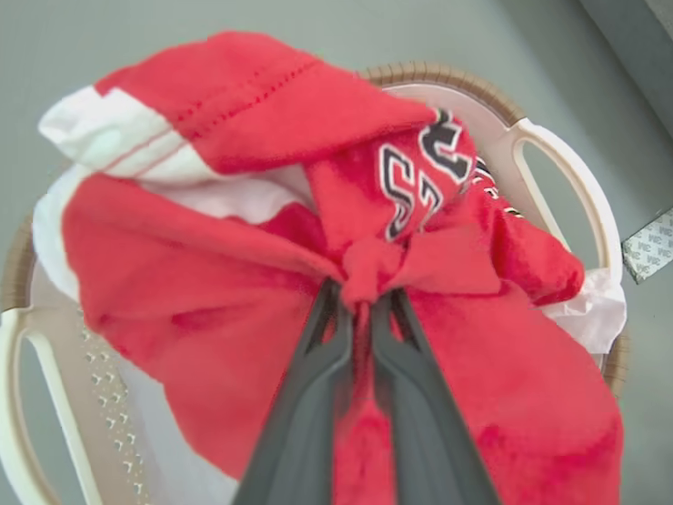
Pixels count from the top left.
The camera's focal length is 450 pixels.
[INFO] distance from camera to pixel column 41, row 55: 39.6 cm
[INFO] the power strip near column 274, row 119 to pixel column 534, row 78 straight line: No power strip in this image
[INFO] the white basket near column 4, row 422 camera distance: 18.7 cm
